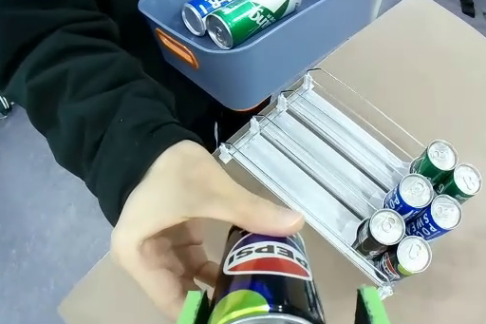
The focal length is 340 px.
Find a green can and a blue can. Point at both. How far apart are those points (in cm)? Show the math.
Green can: at (243, 18), depth: about 37.6 cm
Blue can: at (412, 194), depth: about 45.3 cm
Gap in the image plane: about 31.2 cm
Depth gap = 45.3 - 37.6 = 7.7 cm
Straight-line distance = sqrt(gap in the image plane^2 + depth gap^2) = sqrt(31.2^2 + 7.7^2) = 32.1 cm
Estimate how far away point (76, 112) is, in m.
0.24
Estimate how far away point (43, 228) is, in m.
1.42
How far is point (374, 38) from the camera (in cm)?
74.0
